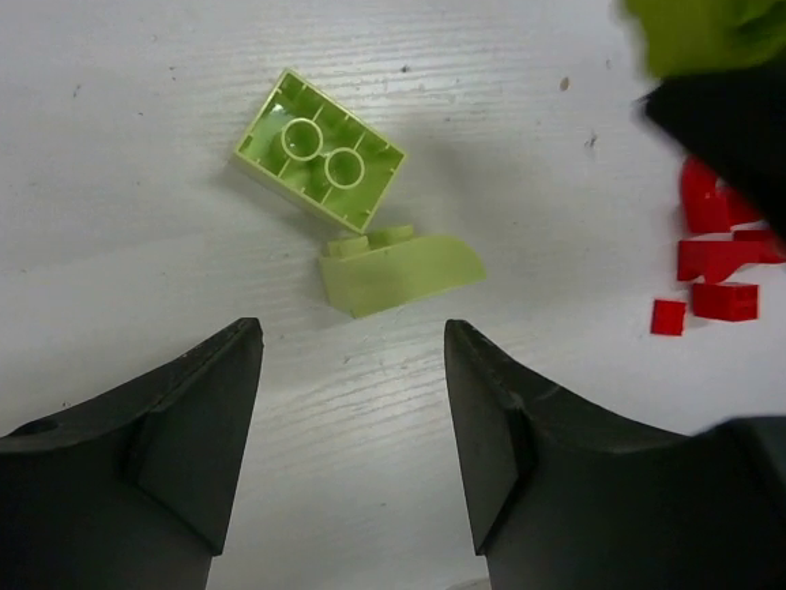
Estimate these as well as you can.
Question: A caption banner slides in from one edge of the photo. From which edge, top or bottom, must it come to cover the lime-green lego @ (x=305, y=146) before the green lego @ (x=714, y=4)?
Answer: bottom

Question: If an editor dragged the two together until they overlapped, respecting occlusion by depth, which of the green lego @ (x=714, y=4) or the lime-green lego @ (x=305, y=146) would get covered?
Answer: the lime-green lego

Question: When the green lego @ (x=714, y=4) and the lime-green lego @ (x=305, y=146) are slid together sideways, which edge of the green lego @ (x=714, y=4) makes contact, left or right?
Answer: left

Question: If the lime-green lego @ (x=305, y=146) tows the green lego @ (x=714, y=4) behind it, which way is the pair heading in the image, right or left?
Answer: left

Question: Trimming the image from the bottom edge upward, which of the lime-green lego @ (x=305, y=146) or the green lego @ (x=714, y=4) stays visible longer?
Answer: the green lego

